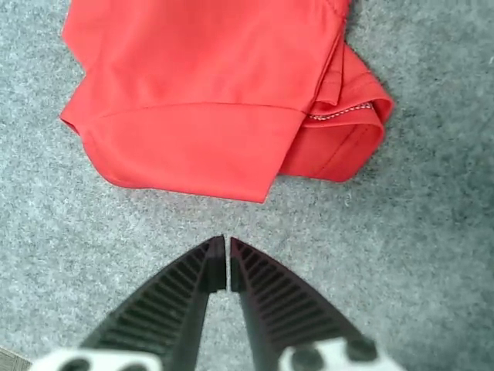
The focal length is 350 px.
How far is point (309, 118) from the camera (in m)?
0.191
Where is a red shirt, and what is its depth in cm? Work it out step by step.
Pixel: (209, 93)
Endpoints: (69, 101), (391, 101)
Span in pixels = 391 - 69 = 322 px
Actual span ≈ 18.6 cm
Distance = focal length · actual span / span in pixels = 350 · 18.6 / 322 = 20.2 cm
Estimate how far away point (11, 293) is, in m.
0.252
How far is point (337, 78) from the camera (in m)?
0.188
